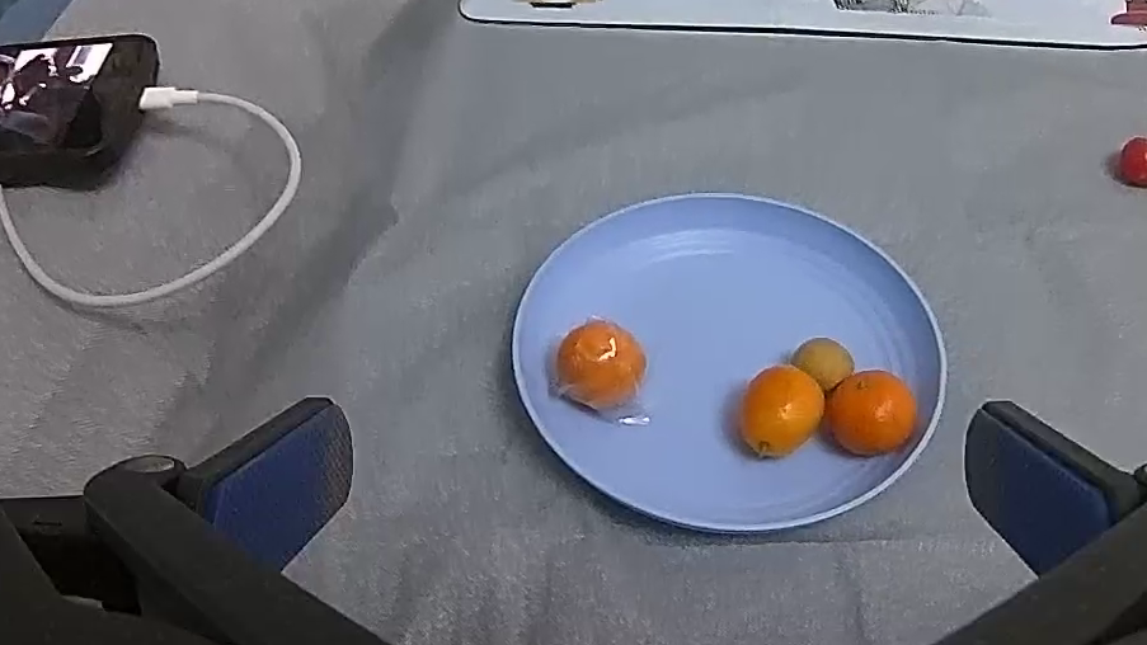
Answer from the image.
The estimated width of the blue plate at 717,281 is 19.6 centimeters.
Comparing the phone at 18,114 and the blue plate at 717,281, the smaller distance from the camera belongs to the phone.
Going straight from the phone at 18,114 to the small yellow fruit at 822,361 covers 35.1 centimeters.
